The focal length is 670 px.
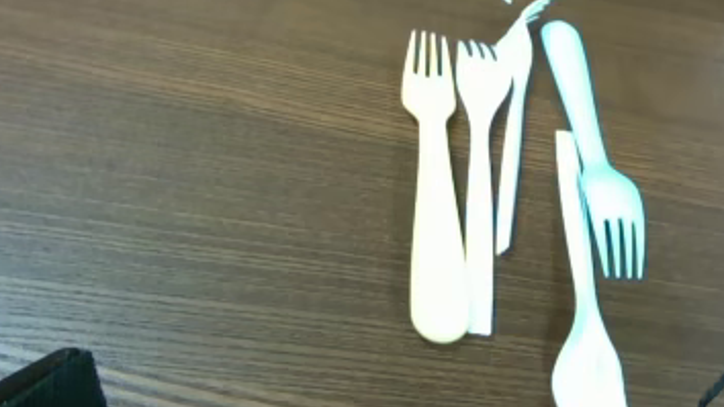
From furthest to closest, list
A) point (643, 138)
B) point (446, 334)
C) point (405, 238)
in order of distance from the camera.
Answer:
point (643, 138), point (405, 238), point (446, 334)

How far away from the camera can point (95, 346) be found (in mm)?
229

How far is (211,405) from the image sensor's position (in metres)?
0.222

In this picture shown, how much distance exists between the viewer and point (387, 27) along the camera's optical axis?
345 mm

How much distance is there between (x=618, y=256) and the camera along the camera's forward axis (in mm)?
268

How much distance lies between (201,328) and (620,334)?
15.4 centimetres

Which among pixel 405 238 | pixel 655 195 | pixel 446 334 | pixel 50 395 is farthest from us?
pixel 655 195

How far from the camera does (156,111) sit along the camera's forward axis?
0.958 ft

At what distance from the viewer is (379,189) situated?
0.280 meters

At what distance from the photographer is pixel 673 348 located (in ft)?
0.818

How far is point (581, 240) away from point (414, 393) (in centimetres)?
9.6

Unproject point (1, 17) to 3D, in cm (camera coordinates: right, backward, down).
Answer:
(-16.8, -31.8, -8.8)

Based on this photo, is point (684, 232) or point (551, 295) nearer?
point (551, 295)

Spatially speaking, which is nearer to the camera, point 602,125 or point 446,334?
point 446,334

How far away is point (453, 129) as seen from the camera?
304 mm

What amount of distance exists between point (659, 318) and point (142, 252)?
19.9 cm

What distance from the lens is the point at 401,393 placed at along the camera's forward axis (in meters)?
0.229

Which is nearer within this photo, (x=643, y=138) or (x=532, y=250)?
(x=532, y=250)

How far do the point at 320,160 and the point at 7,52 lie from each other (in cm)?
15.0

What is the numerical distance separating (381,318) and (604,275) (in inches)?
3.71

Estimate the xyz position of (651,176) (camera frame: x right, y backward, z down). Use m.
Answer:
(0.136, -0.301, -0.012)

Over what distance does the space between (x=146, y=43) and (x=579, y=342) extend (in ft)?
0.764

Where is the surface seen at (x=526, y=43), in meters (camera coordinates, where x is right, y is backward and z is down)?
(0.087, -0.340, -0.084)
